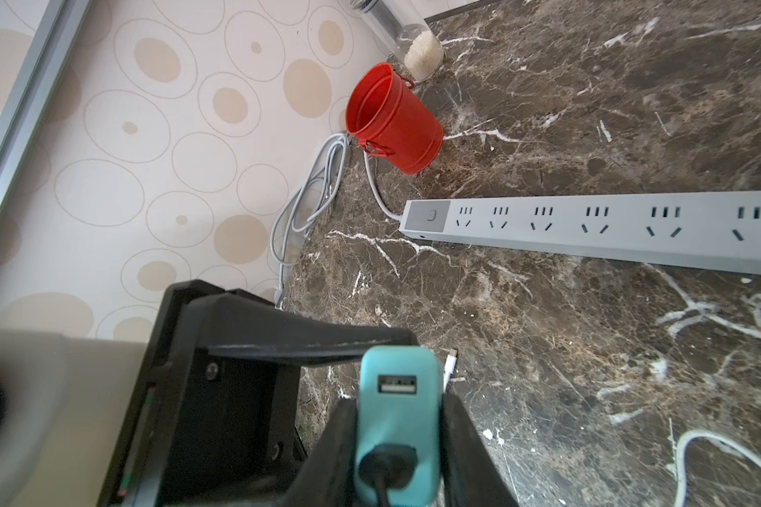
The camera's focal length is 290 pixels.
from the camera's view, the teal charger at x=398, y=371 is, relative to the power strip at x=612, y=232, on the left.
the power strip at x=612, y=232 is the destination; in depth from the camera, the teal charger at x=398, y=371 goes farther
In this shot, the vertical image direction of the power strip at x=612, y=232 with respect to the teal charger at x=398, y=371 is up.
